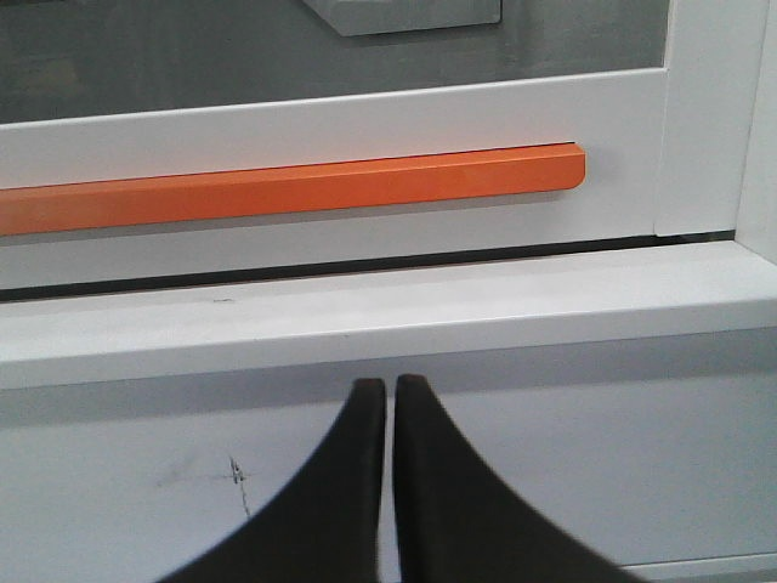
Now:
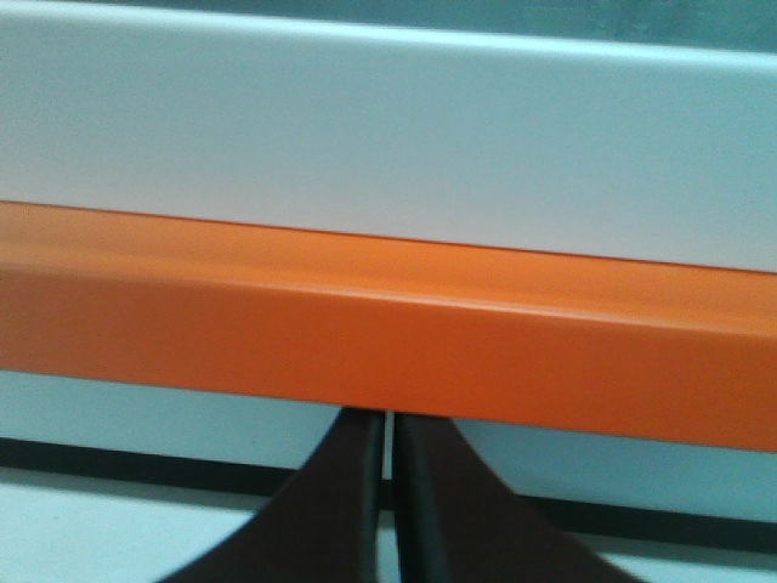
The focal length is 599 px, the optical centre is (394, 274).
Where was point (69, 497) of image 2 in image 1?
[211, 292]
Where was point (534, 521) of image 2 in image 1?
on the gripper
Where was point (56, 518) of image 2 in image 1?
[209, 299]
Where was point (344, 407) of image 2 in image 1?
on the gripper
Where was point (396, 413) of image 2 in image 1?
on the gripper
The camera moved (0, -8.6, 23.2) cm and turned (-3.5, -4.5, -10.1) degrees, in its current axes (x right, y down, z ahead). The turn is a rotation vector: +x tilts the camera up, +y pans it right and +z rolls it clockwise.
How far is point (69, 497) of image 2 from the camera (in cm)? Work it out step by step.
Same point in image 1: (211, 292)
Lens distortion: small
Corrected for the turn = (211, 292) rotated by (3.5, 4.5, 10.1) degrees = (264, 228)
Disparity in y = 228 - 497 = -269 px
Pixels from centre = 228 - 274 = -46 px
Depth = (focal length × move down - pixels from centre × move ahead) / disparity = (599 × (-8.6) - (-46) × 23.2) / (-269) = (-5151.4 - (-1067.2)) / (-269) = -4084.2 / (-269) = 15.2 cm
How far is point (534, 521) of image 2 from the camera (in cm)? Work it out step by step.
Same point in image 1: it moves with the camera, so can't triangulate
Depth ≈ 7.1 cm
